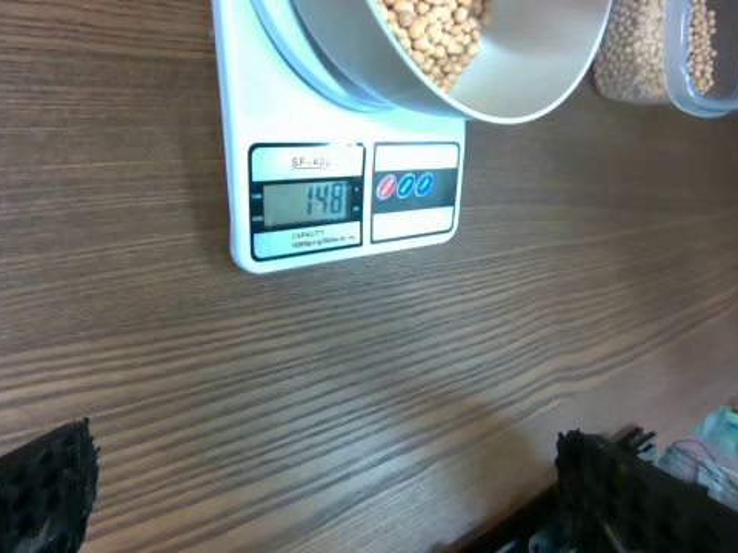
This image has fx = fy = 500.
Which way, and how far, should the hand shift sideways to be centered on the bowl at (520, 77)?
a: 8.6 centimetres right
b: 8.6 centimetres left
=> a
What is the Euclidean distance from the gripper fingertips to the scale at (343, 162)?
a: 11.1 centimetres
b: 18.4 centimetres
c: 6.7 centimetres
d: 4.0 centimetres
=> b
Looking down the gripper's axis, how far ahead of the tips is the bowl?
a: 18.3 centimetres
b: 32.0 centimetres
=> a
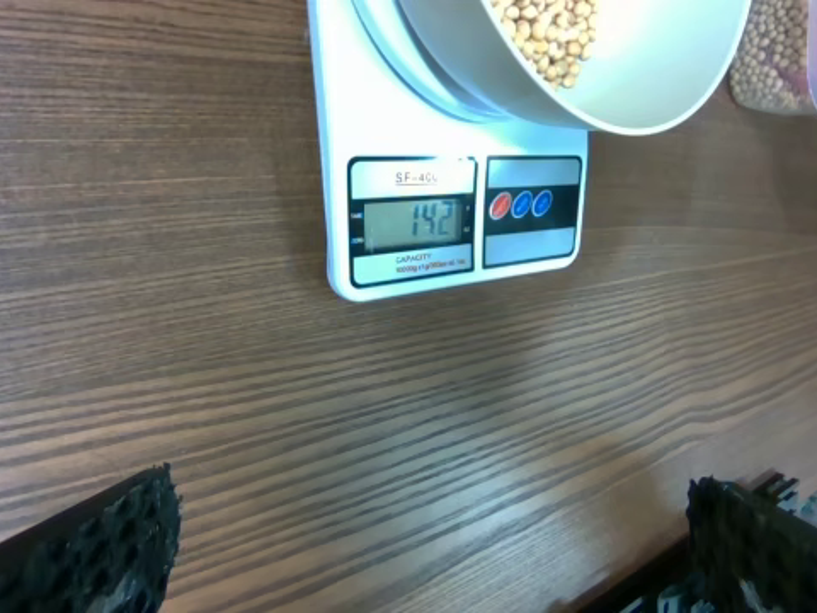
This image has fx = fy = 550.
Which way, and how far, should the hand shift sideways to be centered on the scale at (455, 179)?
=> 0.4 centimetres right.
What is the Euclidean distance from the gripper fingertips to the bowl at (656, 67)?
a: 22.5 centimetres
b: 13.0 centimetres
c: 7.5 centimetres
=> a
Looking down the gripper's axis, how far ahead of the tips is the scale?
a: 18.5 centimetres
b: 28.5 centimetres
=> a
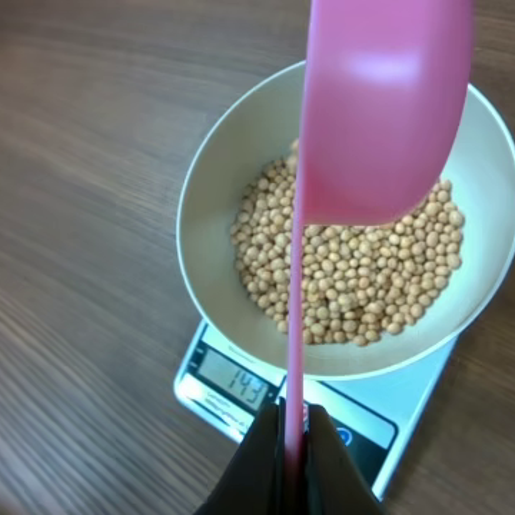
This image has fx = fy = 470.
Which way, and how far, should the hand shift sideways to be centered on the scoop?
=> 1.8 centimetres right.
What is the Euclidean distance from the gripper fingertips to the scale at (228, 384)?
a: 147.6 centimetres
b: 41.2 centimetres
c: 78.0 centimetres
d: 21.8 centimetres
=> d
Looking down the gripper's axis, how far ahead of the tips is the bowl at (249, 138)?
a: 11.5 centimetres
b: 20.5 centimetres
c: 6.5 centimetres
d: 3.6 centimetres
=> b
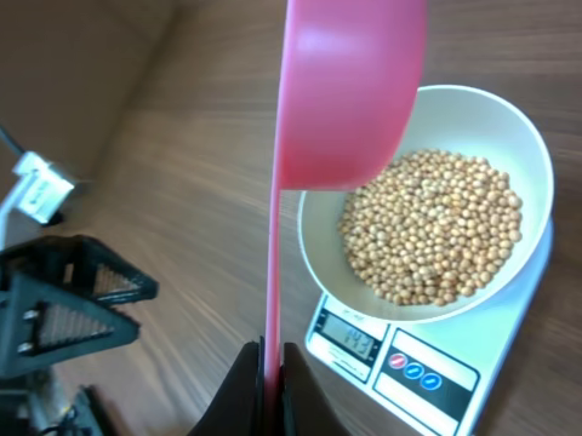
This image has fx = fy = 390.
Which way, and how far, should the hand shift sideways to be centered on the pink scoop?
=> 1.8 centimetres right.
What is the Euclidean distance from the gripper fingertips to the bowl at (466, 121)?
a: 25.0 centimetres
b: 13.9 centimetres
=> a
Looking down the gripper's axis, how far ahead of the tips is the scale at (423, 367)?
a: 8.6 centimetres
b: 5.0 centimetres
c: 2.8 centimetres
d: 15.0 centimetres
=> d
